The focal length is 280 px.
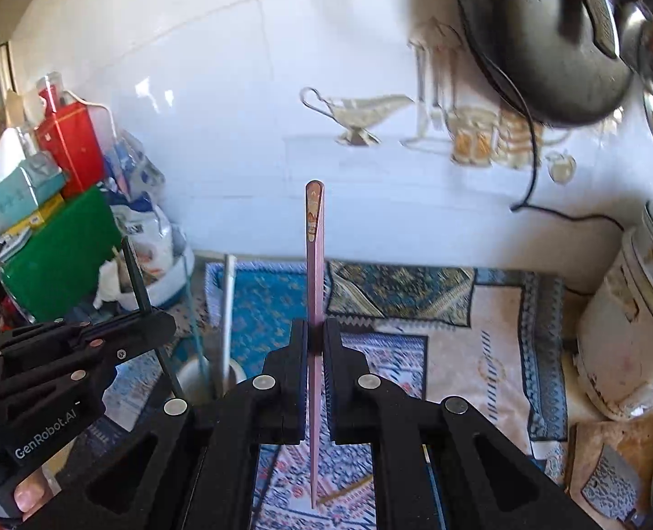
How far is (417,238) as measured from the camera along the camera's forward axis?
397mm

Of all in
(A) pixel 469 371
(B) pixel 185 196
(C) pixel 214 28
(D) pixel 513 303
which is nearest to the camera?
(C) pixel 214 28

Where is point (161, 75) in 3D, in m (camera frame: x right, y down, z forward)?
(-0.240, -0.283, 0.293)

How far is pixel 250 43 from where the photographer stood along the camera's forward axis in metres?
0.254

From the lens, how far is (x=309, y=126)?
1.056 feet

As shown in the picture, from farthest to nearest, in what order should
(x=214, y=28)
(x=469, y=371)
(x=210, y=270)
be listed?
(x=210, y=270) → (x=469, y=371) → (x=214, y=28)

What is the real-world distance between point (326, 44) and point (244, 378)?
1.270 feet

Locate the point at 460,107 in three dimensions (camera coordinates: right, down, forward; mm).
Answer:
(155, -177, 257)

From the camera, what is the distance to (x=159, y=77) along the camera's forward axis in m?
0.296

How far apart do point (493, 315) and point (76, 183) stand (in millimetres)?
812

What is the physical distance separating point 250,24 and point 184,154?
234mm

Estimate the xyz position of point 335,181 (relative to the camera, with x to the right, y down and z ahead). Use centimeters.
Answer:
(1.2, -11.2, 36.8)

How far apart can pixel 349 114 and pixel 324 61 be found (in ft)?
0.240

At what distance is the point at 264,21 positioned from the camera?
0.231 metres

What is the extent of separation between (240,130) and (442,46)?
28.1cm

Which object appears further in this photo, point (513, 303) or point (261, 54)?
point (513, 303)

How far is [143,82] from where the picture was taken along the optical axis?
0.302 metres

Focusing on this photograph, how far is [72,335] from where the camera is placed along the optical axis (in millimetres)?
101

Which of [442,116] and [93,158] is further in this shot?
[93,158]

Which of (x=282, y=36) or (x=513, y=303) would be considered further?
(x=513, y=303)

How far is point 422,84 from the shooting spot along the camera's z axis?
0.253 meters

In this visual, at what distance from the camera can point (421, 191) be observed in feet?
1.135

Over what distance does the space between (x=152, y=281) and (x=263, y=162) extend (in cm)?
28.1
